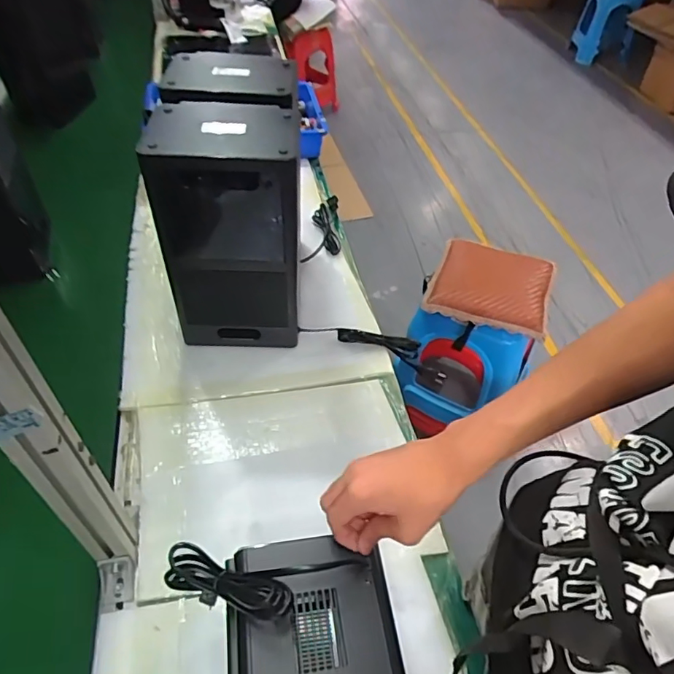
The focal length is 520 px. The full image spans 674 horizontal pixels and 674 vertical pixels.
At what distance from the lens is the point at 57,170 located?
1225 millimetres

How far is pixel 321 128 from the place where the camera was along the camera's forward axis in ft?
4.246

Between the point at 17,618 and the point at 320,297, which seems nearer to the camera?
the point at 17,618

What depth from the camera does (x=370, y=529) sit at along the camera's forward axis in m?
0.460

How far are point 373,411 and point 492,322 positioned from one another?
1.842ft

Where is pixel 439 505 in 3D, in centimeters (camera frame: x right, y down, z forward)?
(8.4, 13.7, 42.4)

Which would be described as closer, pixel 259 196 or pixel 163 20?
pixel 259 196

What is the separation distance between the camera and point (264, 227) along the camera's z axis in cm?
70.8

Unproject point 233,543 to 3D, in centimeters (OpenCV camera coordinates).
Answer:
(-12.9, 25.8, 64.9)

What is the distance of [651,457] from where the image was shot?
1.057 feet

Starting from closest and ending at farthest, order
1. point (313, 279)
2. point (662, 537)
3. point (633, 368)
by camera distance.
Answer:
1. point (662, 537)
2. point (633, 368)
3. point (313, 279)

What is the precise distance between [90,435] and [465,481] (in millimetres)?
1004

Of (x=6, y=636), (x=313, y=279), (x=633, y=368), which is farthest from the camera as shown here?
(x=313, y=279)

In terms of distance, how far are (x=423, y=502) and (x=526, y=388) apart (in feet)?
0.412

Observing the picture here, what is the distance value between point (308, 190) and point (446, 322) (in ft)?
1.548

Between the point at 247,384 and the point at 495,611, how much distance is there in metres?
0.526

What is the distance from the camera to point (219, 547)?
64.1 centimetres

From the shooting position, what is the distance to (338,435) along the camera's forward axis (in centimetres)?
78.4

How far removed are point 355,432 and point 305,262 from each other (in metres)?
0.371

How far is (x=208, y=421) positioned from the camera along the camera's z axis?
2.544 feet

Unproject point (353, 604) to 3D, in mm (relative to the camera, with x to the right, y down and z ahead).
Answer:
(14, 229, 444)

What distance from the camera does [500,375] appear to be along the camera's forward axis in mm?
1352
